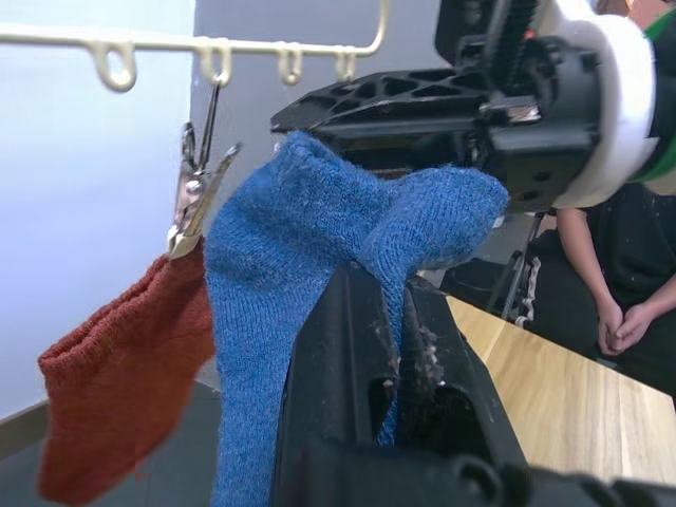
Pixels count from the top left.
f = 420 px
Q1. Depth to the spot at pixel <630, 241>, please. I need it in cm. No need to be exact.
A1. Approx. 95 centimetres

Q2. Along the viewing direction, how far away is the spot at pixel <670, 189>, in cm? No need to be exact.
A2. Approx. 15 centimetres

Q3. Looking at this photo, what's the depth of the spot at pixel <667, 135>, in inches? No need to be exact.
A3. Approx. 5 inches

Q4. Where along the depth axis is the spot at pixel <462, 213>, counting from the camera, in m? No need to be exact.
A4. Approx. 0.09 metres

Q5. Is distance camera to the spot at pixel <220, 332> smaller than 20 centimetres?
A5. Yes

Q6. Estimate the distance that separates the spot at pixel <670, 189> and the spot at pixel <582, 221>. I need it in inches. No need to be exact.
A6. Approx. 37 inches

